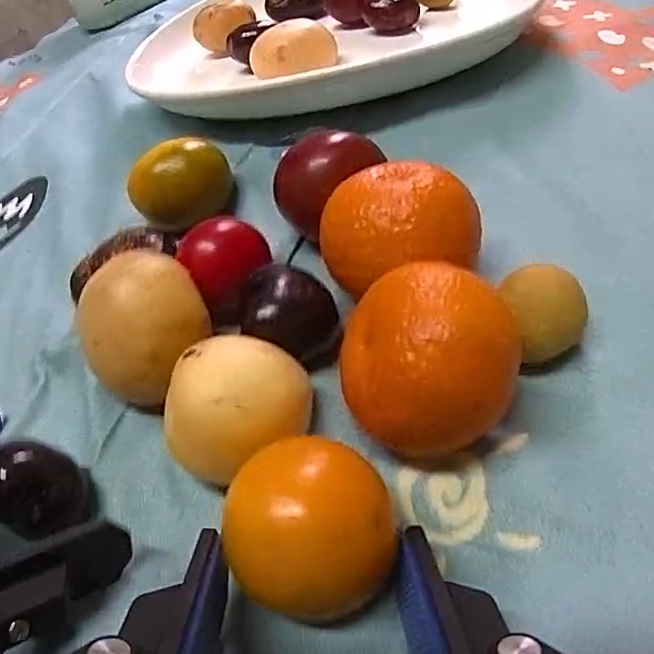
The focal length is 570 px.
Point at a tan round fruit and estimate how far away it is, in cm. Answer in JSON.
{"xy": [140, 309], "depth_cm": 14.5}
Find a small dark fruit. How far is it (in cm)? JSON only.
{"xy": [33, 488], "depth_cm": 14.0}
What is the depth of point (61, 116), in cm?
36.3
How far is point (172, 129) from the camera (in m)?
0.28
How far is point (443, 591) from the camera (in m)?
0.09
